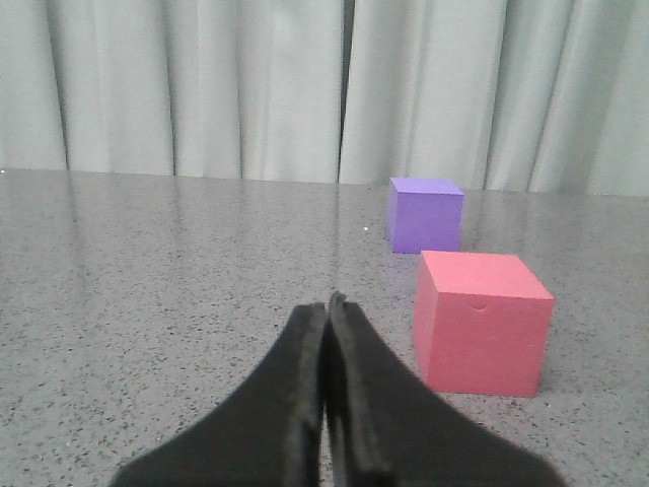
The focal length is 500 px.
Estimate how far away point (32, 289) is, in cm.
37.6
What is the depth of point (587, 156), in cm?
69.2
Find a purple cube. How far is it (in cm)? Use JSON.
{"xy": [424, 207], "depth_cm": 45.7}
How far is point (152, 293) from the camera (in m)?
0.377
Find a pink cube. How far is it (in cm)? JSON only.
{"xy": [483, 306], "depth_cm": 26.1}
